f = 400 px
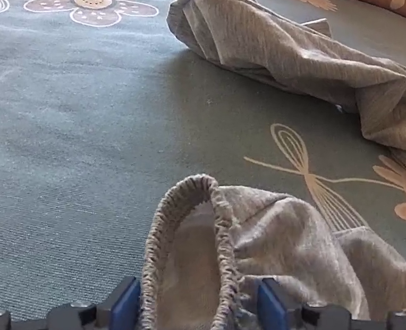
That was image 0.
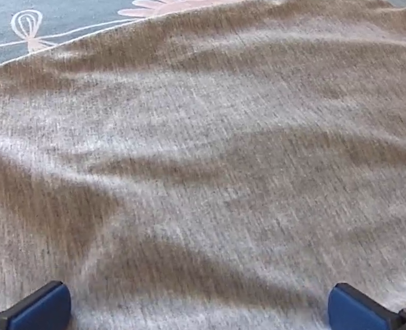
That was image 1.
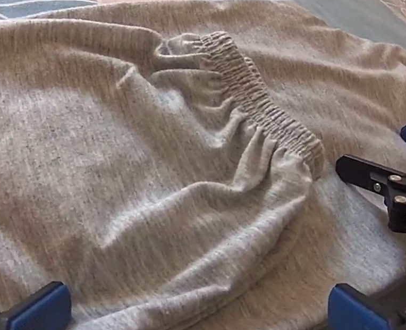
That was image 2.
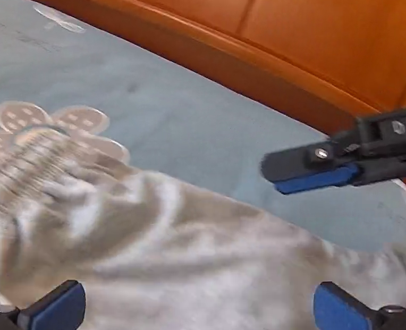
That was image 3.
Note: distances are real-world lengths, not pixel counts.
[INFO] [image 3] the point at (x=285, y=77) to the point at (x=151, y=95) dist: 206 millimeters.
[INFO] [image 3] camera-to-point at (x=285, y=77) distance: 526 millimeters.
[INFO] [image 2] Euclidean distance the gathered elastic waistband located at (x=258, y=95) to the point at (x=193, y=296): 113 millimeters.
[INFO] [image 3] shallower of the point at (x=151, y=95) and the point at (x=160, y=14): The point at (x=151, y=95).
